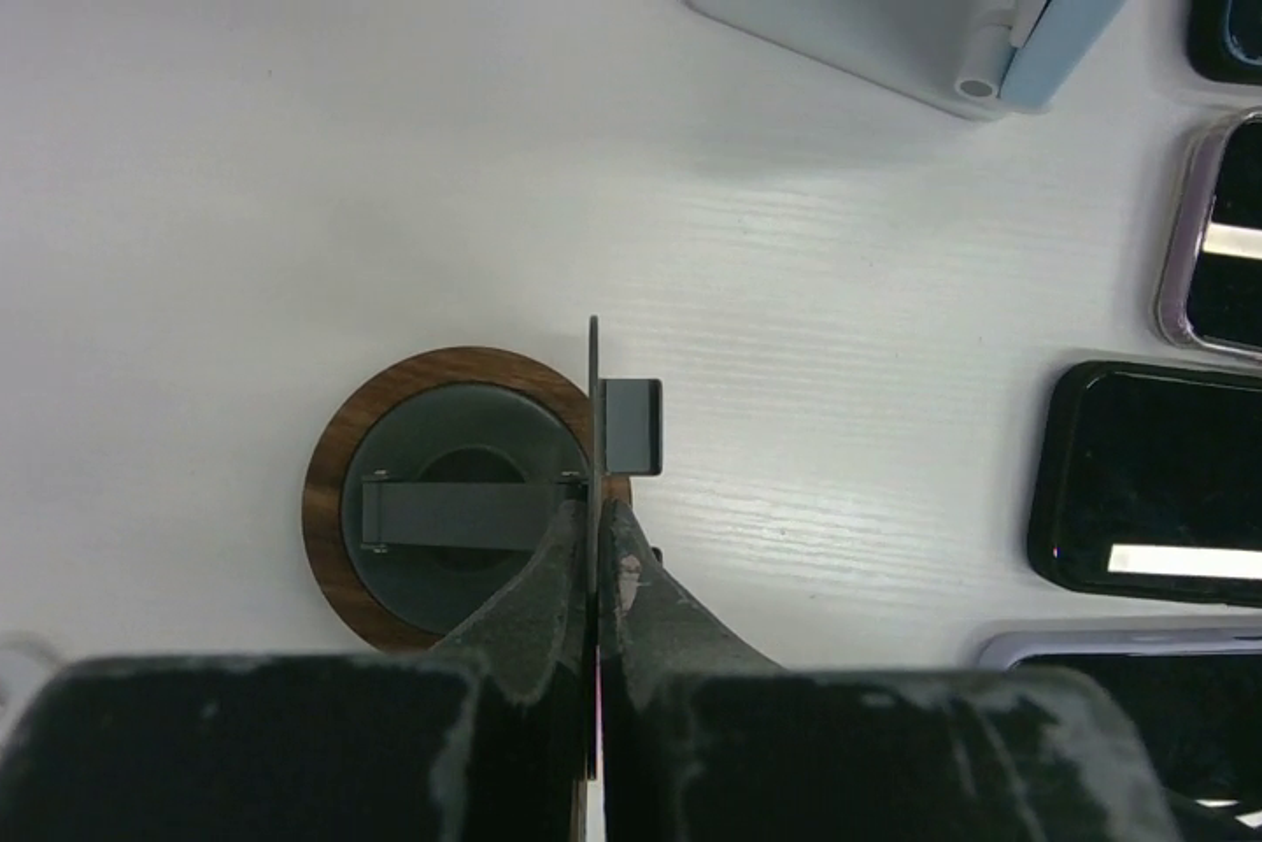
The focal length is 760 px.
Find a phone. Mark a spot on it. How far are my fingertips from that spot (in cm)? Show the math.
Where the fingertips would meet: pixel (596, 518), depth ≈ 14.9 cm
Phone: pixel (1185, 492), depth ≈ 24.2 cm
Ahead = object depth − fingertip depth = 24.2 − 14.9 = 9.3 cm
Right of the fingertips ≈ 18.9 cm
Down from the fingertips ≈ 0.4 cm
Distance = √(ahead² + right² + down²) = √(9.3² + 18.9² + 0.4²) = 21.1 cm
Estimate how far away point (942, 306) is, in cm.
23.7
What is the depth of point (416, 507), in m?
0.19
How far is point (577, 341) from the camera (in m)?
0.23
